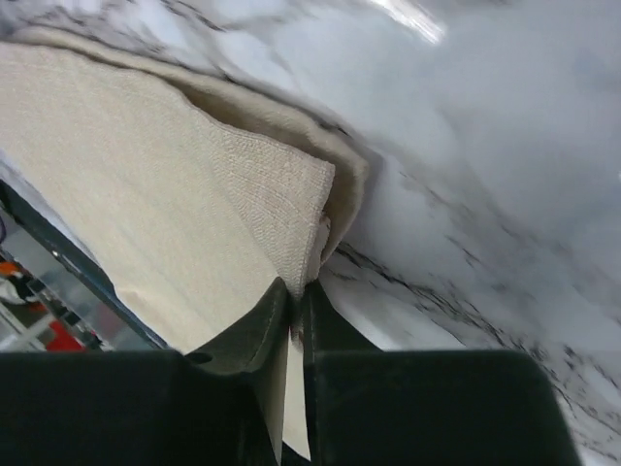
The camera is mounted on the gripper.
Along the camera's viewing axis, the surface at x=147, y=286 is 30 centimeters out.
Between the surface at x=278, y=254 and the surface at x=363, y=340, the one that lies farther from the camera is the surface at x=278, y=254.
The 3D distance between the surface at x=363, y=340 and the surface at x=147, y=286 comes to 26 centimeters.
